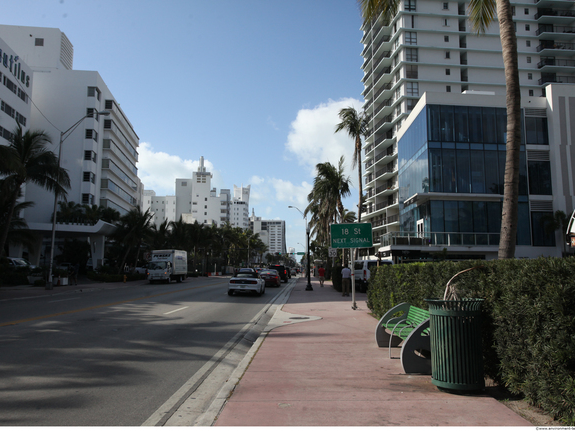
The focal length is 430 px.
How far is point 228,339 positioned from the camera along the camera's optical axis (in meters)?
10.6

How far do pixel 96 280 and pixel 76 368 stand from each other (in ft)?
131

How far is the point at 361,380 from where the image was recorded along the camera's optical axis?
6316 millimetres

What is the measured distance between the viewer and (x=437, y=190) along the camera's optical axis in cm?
3963

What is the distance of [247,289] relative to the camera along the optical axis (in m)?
24.4

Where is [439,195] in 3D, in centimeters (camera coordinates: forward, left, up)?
(3954, -1371, 180)

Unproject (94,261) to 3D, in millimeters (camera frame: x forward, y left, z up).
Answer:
(52385, 23598, -5627)

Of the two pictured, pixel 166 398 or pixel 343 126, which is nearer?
pixel 166 398

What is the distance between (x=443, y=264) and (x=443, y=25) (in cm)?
6685

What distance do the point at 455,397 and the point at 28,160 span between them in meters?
33.2

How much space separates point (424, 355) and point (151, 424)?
15.0 feet

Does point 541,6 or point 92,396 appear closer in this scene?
point 92,396

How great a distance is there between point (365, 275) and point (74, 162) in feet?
175

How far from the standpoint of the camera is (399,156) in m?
51.3

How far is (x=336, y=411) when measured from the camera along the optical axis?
4.87m

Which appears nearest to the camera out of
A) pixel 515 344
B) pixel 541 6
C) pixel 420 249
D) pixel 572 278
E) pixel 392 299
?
pixel 572 278

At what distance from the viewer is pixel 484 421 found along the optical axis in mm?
4485

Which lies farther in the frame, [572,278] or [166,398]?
[166,398]

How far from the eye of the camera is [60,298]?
2190cm

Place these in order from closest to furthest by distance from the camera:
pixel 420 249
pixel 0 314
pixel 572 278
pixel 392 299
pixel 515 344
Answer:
pixel 572 278 < pixel 515 344 < pixel 392 299 < pixel 0 314 < pixel 420 249

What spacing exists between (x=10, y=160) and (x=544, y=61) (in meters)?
73.4

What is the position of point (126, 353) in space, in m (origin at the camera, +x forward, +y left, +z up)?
(8.31, 3.12, -2.67)

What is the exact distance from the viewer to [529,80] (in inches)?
2658
